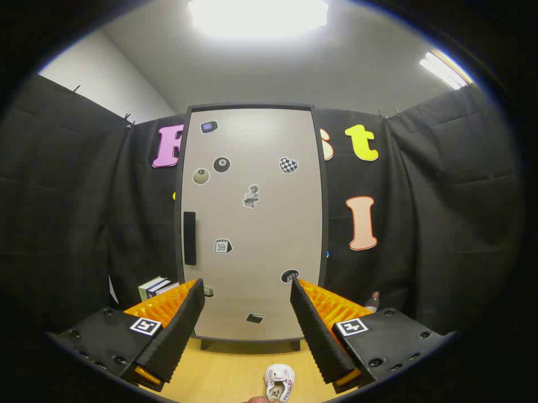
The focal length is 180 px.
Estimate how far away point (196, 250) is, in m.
0.443
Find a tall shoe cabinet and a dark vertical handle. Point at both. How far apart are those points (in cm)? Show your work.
Tall shoe cabinet: at (254, 224), depth ≈ 44.6 cm
Dark vertical handle: at (190, 238), depth ≈ 43.5 cm
Gap across the image ≈ 16.5 cm
Depth gap = 44.6 − 43.5 = 1.1 cm
Straight-line distance = √(gap across the image² + depth gap²) = √(16.5² + 1.1²) = 16.5 cm
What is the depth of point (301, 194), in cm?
44.9
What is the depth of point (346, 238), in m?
0.910
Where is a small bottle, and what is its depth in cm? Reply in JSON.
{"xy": [372, 301], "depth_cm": 67.8}
